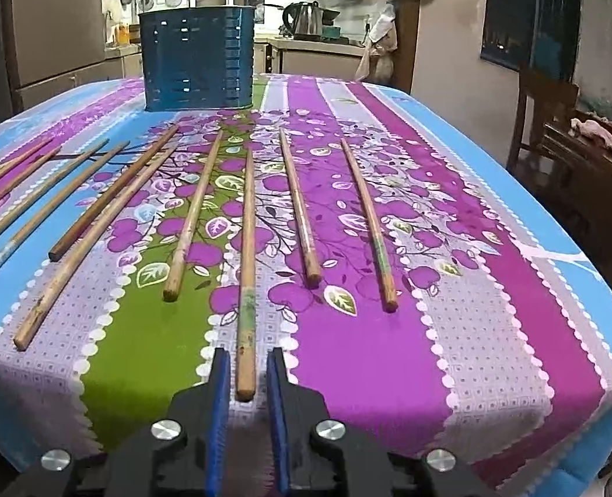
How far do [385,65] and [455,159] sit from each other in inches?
53.34

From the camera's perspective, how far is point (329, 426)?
75mm

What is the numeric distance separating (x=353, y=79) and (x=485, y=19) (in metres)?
0.781

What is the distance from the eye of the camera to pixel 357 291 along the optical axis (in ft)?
0.563

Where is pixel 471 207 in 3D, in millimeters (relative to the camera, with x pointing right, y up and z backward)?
(135, 34, -269)

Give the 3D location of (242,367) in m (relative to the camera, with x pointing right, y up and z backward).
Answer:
(-0.023, -0.044, -0.125)

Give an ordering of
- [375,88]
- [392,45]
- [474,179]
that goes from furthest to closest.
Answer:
[392,45] → [375,88] → [474,179]

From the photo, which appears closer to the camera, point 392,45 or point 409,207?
point 409,207

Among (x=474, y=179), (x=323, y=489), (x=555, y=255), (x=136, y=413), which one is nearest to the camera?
(x=323, y=489)

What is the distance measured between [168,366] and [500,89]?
1960 millimetres

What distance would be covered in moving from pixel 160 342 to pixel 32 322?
0.205 ft

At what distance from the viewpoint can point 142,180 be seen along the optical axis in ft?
0.790

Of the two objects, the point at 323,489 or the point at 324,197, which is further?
the point at 324,197

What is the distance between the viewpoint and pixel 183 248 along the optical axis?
0.174 metres

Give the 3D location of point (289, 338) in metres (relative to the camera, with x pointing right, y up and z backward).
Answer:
(-0.006, -0.036, -0.143)

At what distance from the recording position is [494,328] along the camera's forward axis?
160mm

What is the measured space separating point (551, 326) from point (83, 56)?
1439 millimetres

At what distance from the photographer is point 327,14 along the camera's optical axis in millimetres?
1989

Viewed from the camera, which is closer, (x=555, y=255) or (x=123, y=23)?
(x=555, y=255)

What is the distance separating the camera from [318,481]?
61mm

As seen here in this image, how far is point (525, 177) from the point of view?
1.700 metres

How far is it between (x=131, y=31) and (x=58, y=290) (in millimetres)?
3299

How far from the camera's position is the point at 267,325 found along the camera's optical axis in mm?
147
